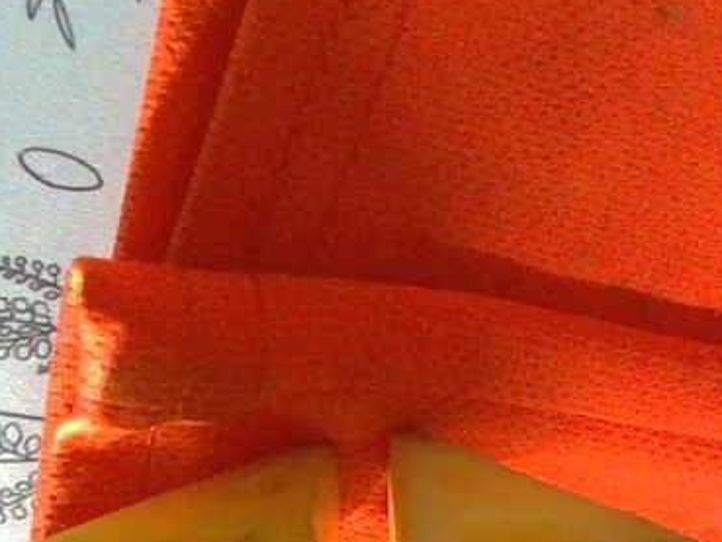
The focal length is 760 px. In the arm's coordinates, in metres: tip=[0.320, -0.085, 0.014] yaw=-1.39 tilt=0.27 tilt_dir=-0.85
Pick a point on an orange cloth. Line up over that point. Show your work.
Orange cloth: pixel (566, 20)
Going straight down, the gripper lands at: (359, 475)
Error right in the picture ~ 0.021 m
Error up in the picture ~ 0.054 m
Picture right, in the arm's axes = (cos(yaw), sin(yaw)) = (cos(-1.39), sin(-1.39)) = (0.180, -0.984)
Picture up, in the arm's axes = (-sin(yaw), cos(yaw)) = (0.984, 0.180)
Move = error right * picture right + error up * picture up = 0.021 * (0.180, -0.984) + 0.054 * (0.984, 0.180) = (0.057, -0.011) m
Target = tip + move = (0.320, -0.085) + (0.057, -0.011) = (0.377, -0.096) m
Distance to move = sqrt(0.057**2 + (-0.011)**2) = 0.058 m
Lined up already (within 0.02 m)? 0.058 >= 0.02, so no
